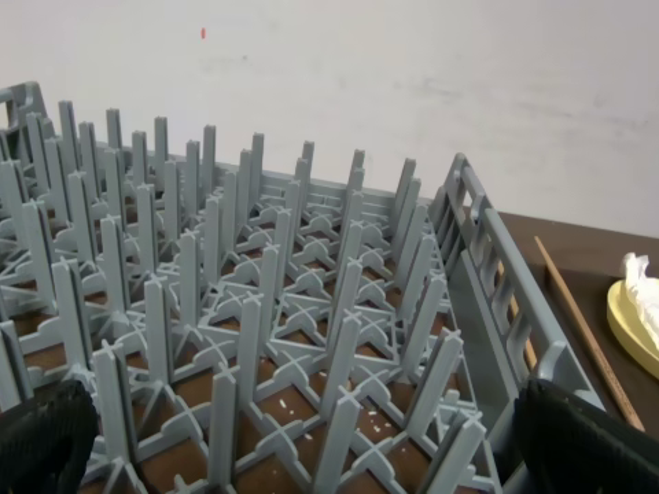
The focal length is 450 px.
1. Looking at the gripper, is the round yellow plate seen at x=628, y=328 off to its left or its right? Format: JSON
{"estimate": "right"}
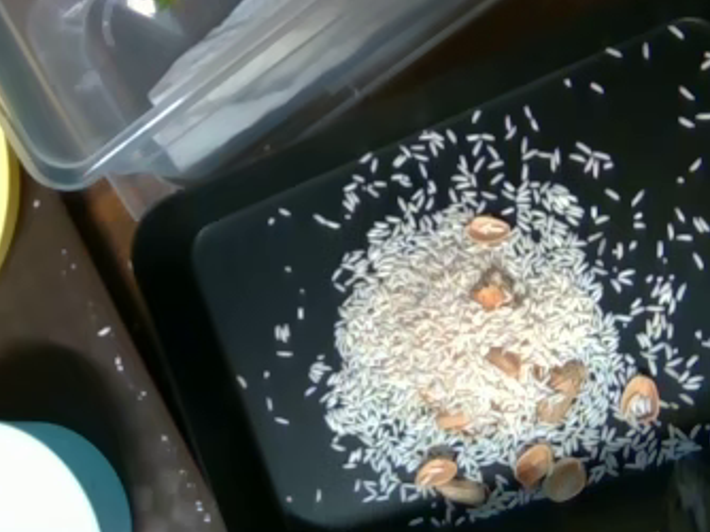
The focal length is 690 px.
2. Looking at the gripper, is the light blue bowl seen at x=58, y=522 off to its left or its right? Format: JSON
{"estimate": "left"}
